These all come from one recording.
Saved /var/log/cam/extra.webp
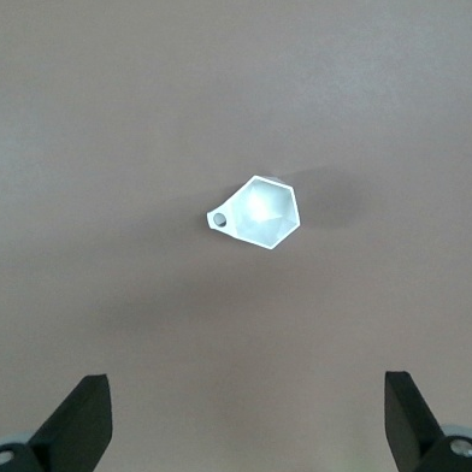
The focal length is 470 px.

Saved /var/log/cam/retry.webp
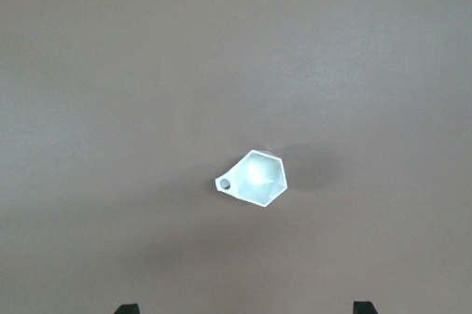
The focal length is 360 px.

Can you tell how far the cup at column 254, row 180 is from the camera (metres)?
0.620
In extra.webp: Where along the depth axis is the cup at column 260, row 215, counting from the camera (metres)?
0.622
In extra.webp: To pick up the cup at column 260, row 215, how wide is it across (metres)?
0.101
